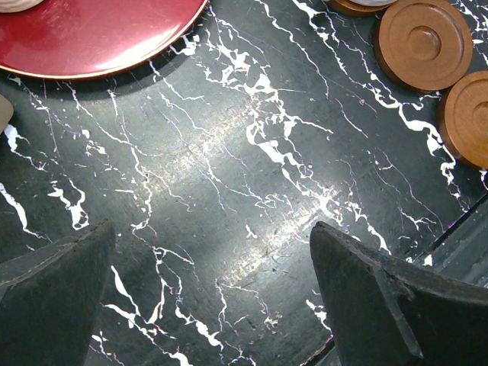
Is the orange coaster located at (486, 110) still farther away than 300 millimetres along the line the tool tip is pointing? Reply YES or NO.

NO

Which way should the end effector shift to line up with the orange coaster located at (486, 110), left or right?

Right

